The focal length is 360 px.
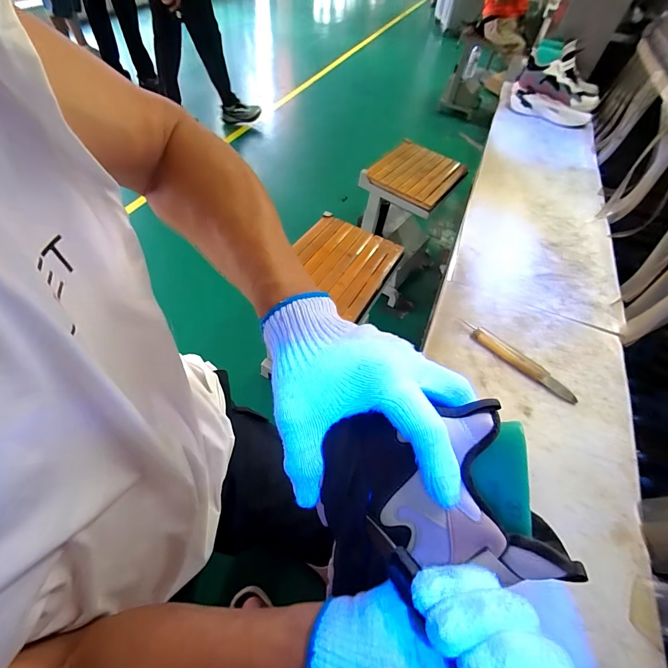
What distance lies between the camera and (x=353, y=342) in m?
0.253

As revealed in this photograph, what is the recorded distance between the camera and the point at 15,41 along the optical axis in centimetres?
17.2

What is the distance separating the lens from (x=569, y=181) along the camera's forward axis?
0.935 meters

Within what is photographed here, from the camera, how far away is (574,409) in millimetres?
505

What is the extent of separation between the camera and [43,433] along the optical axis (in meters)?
0.209

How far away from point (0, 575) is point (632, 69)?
5.448ft

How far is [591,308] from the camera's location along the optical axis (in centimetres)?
64.0

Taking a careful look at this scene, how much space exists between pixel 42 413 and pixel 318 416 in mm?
161

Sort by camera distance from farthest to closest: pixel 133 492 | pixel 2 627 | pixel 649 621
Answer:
pixel 649 621 > pixel 133 492 > pixel 2 627

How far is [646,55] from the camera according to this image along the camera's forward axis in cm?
99.6

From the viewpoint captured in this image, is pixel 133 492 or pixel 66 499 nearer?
pixel 66 499

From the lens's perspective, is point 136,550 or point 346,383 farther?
point 136,550

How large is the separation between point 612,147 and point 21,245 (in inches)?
52.57

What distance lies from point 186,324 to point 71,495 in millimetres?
1191

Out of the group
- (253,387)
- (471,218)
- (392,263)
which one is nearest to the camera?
(471,218)

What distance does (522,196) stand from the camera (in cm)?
85.9

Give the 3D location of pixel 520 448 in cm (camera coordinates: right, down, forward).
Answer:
(12.2, 7.5, 23.7)

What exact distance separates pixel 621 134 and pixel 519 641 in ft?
4.242

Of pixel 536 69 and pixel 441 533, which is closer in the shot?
pixel 441 533

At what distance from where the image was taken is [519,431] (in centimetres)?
23.8

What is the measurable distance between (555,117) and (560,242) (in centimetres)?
70.4

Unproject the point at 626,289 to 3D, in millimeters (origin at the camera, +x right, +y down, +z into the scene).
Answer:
(536, -82, 661)

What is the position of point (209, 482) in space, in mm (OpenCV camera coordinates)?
(-160, 191, 464)
